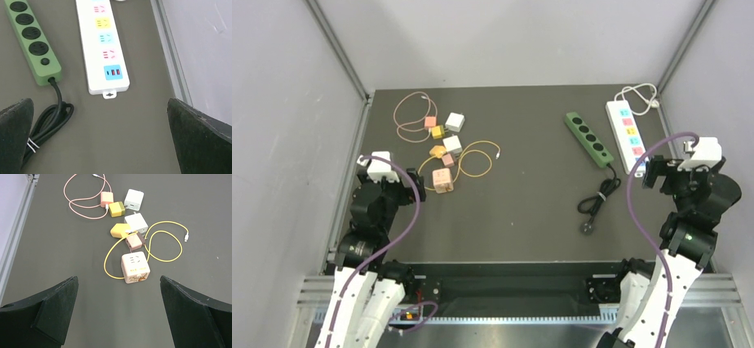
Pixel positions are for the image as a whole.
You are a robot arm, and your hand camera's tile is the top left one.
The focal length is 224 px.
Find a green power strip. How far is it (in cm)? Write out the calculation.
Pixel: (32, 39)
Opposite edges: (19, 43), (43, 33)
Apparent span = sqrt((43 - 19)^2 + (43 - 33)^2) = 26 px
Actual span ≈ 5.0 cm
Distance from the camera = focal length * actual span / apparent span = 224 * 5.0 / 26 = 43.1 cm
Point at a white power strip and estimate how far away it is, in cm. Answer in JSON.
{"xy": [101, 36], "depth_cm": 48.0}
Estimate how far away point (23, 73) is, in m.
0.452
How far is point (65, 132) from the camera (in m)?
0.404
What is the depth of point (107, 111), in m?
0.430
